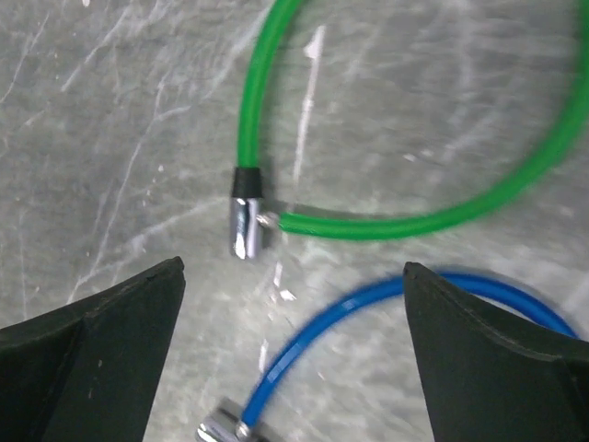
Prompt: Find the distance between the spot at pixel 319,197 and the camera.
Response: Approx. 10.3 in.

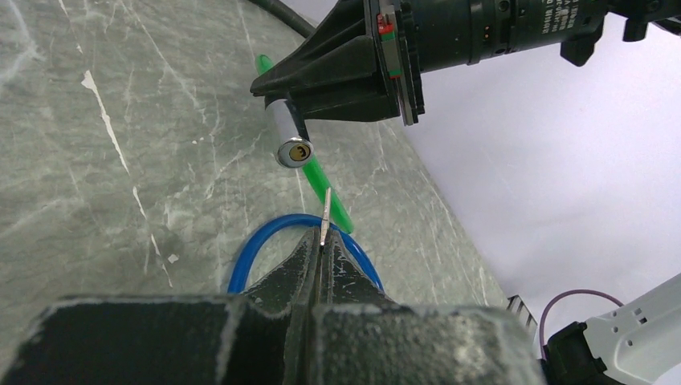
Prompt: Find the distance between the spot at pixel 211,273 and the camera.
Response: Approx. 10.5 in.

